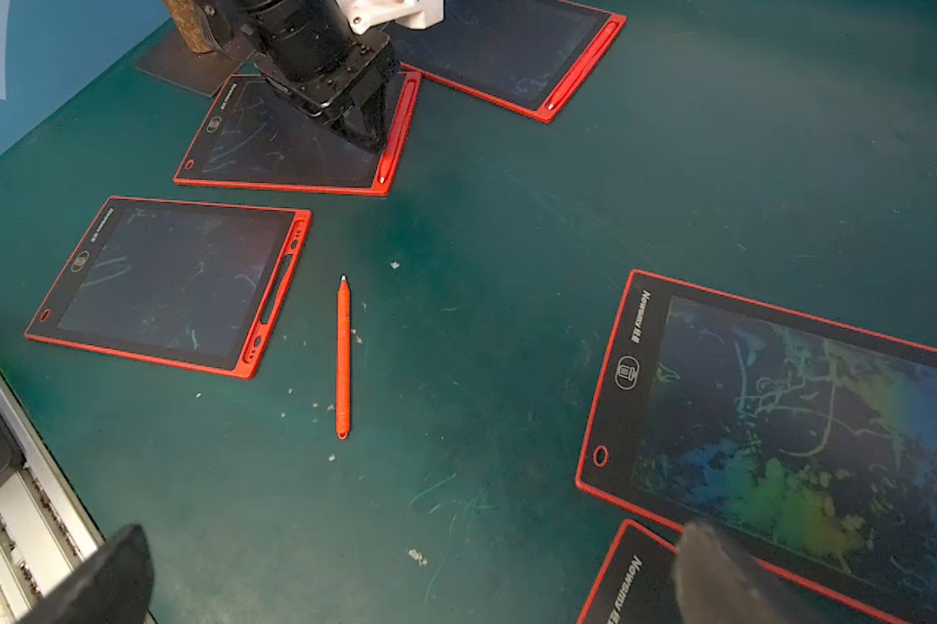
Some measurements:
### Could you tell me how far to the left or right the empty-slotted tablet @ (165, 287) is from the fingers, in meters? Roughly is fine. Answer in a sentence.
To be in line with the empty-slotted tablet @ (165, 287), the fingertips should slide 0.20 m to the left.

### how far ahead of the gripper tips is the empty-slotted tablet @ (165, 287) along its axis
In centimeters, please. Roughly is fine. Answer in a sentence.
Looking down the gripper's axis, the fingertips are behind the empty-slotted tablet @ (165, 287) by 34 cm.

